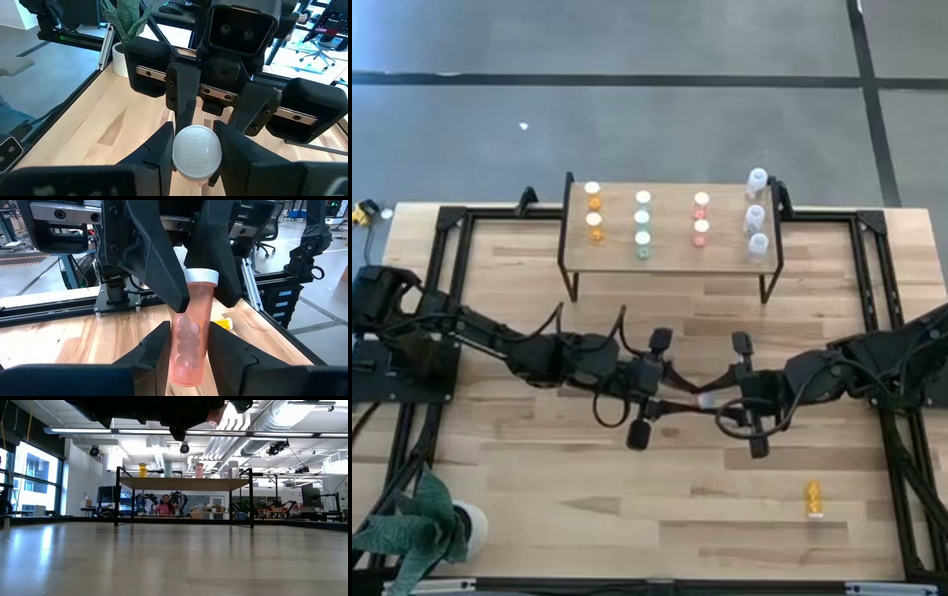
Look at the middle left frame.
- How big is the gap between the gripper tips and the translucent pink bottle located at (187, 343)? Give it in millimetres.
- The translucent pink bottle located at (187, 343) is located 15mm from the end effector's fingertips.
